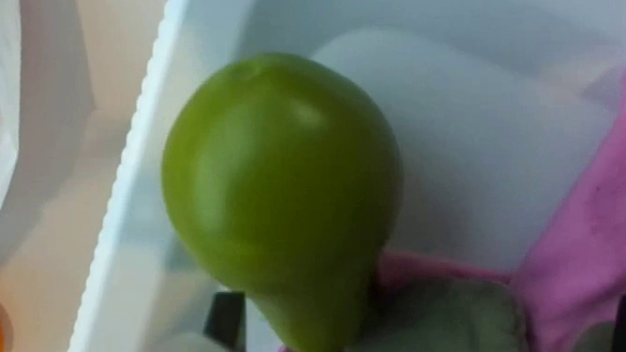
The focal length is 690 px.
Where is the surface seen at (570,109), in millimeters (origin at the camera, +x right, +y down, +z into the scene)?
(81, -21, 220)

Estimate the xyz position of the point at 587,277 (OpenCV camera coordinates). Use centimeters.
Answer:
(7.9, 2.9, 19.8)

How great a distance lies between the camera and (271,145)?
0.173m

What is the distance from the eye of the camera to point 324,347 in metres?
0.220

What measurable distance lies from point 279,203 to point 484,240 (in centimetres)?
9.2

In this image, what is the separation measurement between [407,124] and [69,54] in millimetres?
233

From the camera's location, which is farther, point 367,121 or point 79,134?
point 79,134

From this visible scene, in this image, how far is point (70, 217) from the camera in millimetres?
411

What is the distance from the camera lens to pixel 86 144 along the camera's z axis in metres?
0.399

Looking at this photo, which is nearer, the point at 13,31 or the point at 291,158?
the point at 291,158

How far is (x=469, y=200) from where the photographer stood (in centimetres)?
23.1

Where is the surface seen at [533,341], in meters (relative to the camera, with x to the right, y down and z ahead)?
(0.068, 0.051, 0.210)

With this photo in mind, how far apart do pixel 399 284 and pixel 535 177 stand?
57 mm

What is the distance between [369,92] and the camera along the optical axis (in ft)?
0.734

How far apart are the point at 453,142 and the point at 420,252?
0.040m

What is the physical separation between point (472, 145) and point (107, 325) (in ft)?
0.463

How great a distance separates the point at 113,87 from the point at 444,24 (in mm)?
231

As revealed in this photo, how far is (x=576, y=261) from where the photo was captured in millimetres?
202

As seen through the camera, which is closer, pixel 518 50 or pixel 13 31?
pixel 518 50

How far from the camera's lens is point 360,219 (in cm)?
18.3

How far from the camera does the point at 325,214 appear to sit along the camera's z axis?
17.7 centimetres
